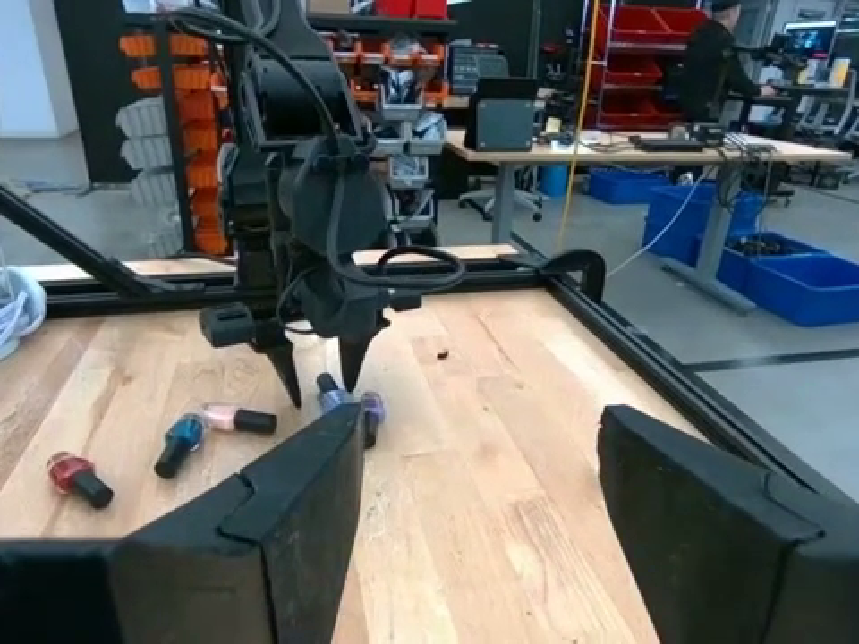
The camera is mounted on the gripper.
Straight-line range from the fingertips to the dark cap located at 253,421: 0.385 m.
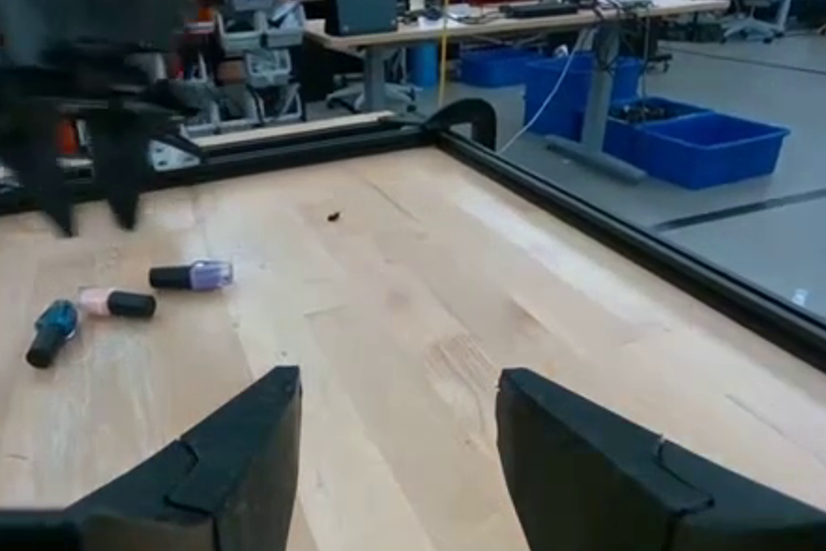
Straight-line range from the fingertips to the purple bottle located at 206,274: 0.361 m.
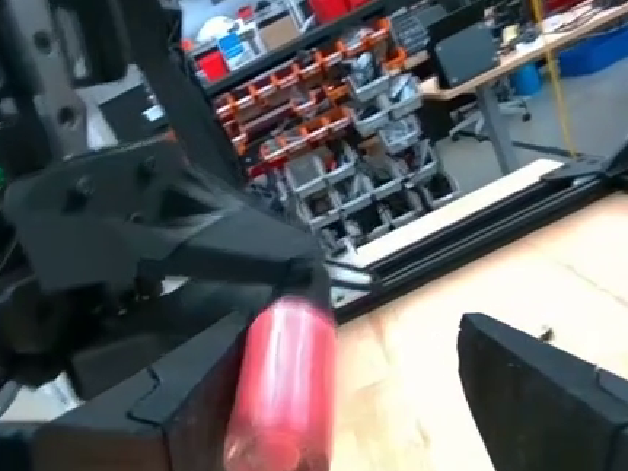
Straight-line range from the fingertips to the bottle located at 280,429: 0.040 m.
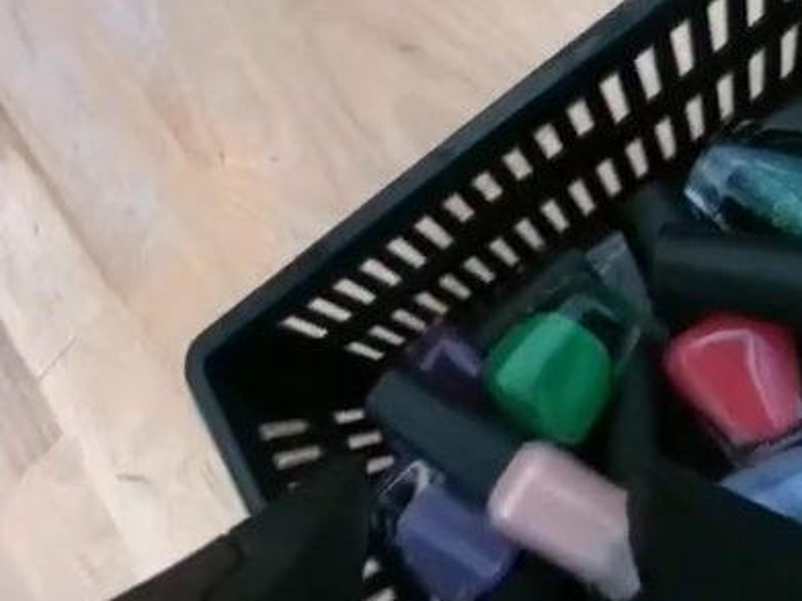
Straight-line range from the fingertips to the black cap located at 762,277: 0.061 m.
